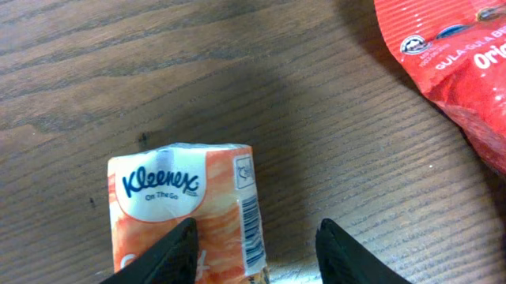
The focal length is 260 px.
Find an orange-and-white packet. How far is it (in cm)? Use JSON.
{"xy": [178, 181], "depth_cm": 8.9}
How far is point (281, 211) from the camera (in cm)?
11.5
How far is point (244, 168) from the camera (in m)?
0.10
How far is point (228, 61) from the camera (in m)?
0.12
